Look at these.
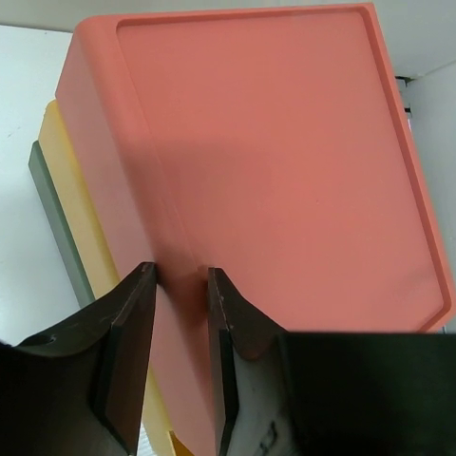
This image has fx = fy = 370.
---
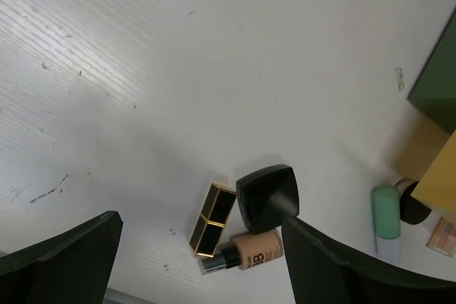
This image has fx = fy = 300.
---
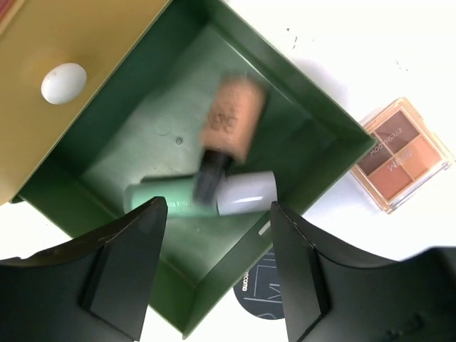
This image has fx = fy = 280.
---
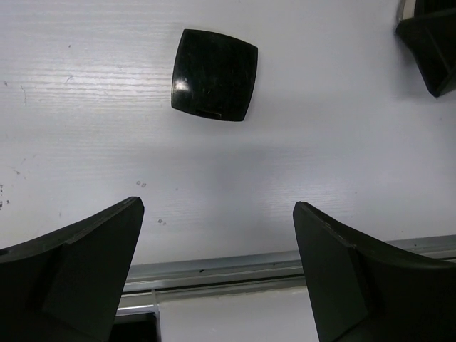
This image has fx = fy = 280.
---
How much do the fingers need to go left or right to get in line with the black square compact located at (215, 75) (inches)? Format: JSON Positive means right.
{"right_in": -0.2}

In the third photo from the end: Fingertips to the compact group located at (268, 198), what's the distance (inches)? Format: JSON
{"value_in": 7.4}

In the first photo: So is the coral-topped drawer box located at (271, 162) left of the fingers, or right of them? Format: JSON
{"value": "right"}

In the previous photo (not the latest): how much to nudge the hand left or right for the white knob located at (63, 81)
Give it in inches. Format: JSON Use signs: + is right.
{"right_in": -2.6}

